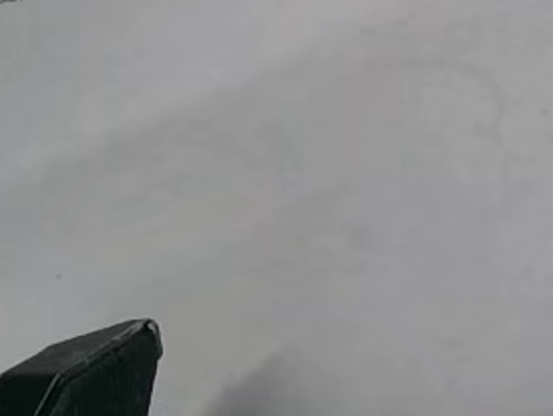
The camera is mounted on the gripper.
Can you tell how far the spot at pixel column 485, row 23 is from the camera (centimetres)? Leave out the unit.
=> 19.2
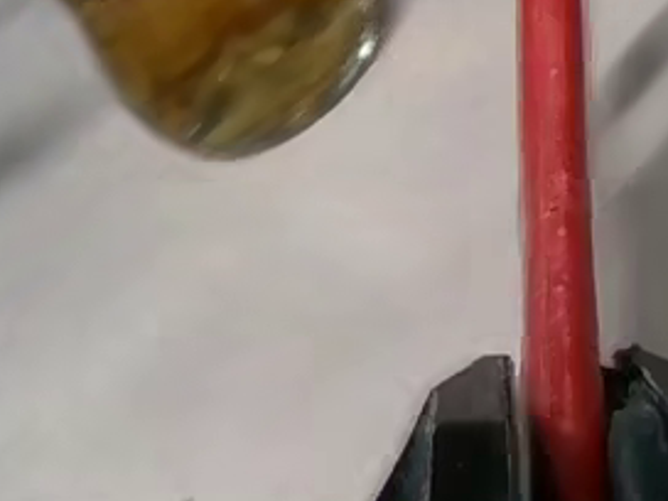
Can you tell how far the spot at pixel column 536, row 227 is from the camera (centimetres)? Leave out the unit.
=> 8.6
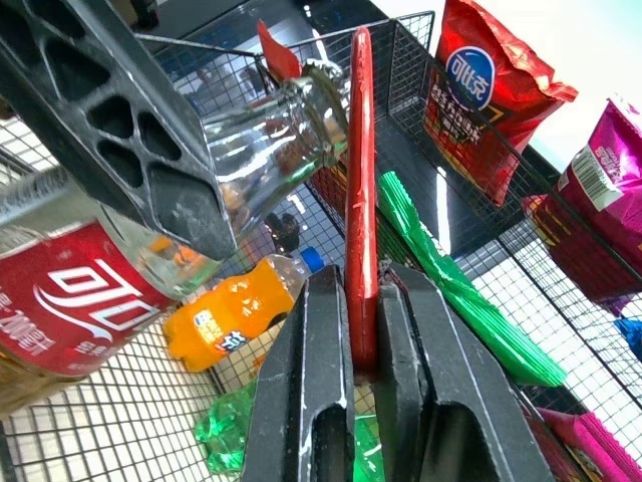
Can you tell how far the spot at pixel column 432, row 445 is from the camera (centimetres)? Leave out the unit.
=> 6.1
